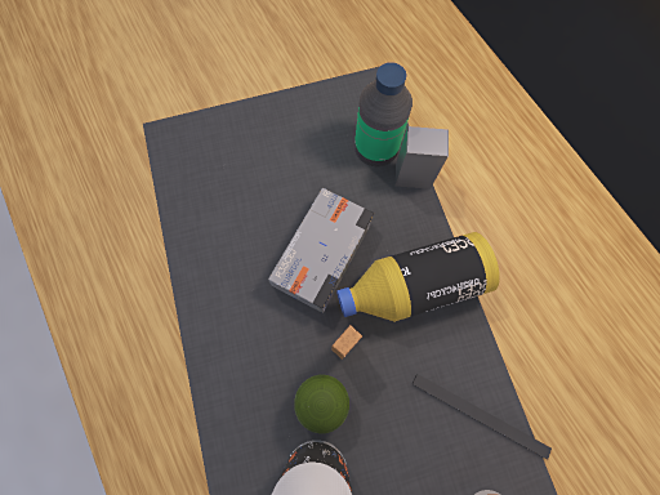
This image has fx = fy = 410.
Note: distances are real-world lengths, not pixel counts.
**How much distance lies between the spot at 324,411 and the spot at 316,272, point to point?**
0.144 metres

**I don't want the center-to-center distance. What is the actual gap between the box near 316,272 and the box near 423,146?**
0.060 metres

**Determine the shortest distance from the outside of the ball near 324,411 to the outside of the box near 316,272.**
0.068 metres

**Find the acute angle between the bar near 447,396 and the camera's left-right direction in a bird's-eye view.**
29 degrees

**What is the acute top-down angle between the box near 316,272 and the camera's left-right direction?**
62 degrees

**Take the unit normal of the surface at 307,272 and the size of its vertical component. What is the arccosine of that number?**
0 degrees

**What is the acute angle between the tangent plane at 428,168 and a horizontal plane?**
90 degrees

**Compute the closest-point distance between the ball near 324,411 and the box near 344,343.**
0.021 metres

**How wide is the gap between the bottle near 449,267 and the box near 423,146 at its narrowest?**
0.078 metres

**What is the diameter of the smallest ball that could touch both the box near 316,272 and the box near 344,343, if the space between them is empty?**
0.035 metres

